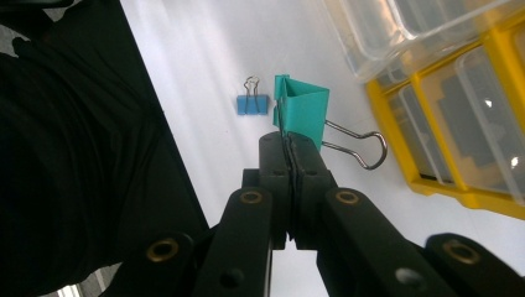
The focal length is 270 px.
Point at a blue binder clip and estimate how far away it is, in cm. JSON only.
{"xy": [251, 102], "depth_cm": 37.5}
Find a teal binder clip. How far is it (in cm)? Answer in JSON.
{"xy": [301, 120], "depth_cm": 12.8}
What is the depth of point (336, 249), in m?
0.07
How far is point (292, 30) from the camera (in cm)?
38.8
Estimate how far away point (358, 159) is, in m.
0.38
